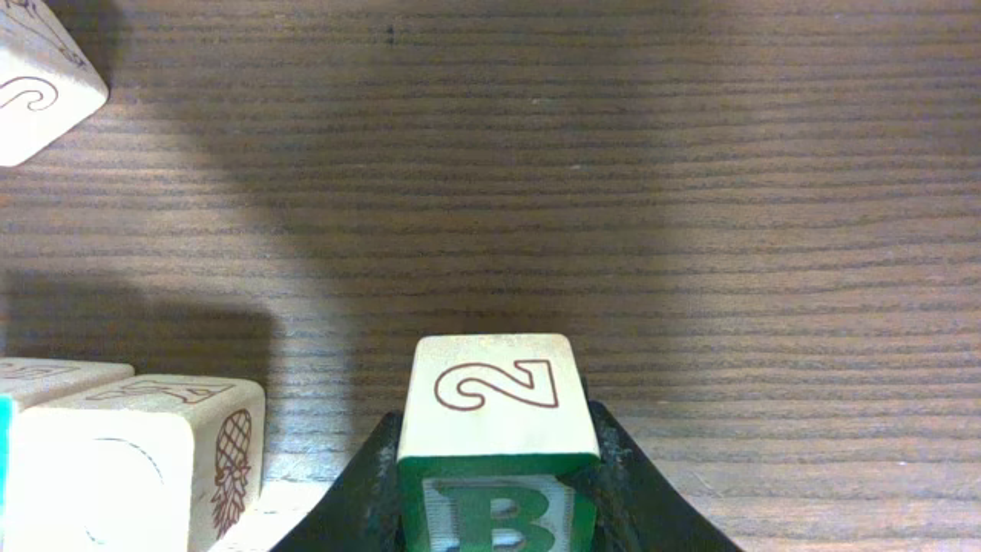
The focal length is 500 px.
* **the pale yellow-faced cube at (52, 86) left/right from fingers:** 9 cm left
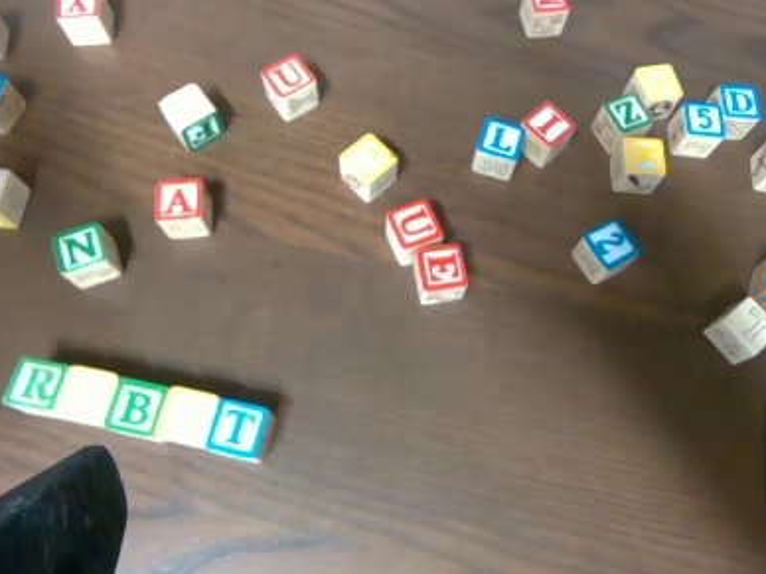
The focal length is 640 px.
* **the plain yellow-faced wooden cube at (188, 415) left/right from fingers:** 14 cm left
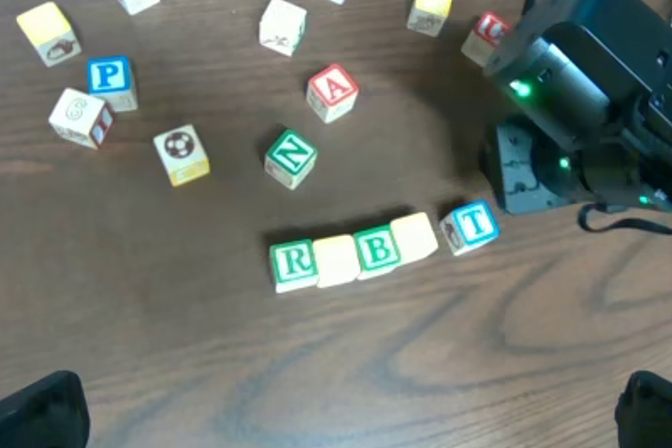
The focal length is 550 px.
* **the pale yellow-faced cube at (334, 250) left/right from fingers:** 1 cm left
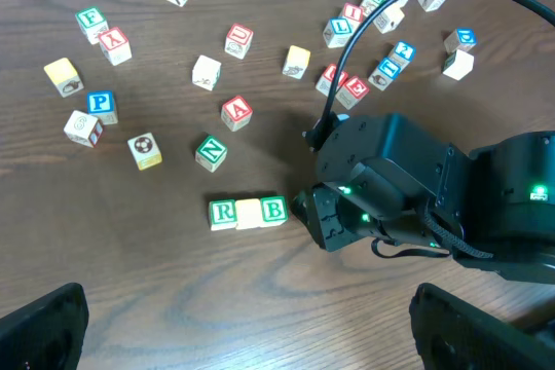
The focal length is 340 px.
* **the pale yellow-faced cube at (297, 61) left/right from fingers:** 7 cm right
